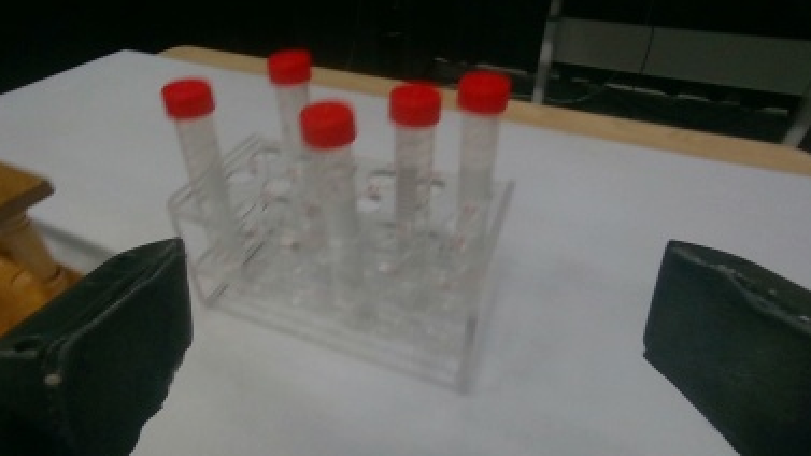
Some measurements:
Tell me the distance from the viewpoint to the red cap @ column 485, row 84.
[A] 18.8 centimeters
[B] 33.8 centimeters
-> A
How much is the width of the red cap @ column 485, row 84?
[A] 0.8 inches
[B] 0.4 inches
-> A
